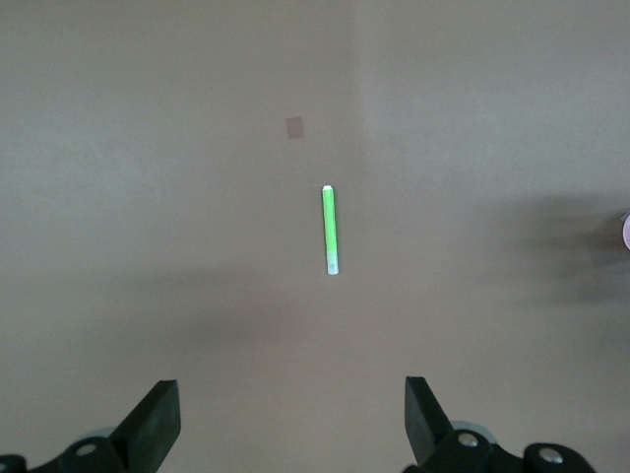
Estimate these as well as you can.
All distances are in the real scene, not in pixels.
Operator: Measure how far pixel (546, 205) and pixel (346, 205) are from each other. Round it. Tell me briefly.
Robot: The distance from pixel (546, 205) to pixel (346, 205) is 30 cm.
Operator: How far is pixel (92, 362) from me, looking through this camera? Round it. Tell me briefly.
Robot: The camera's distance to pixel (92, 362) comes out to 61 cm.
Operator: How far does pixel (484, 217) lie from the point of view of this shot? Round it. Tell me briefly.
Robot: The depth of pixel (484, 217) is 57 cm.
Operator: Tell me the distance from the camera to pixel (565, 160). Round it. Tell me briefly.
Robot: The distance between the lens and pixel (565, 160) is 56 cm.
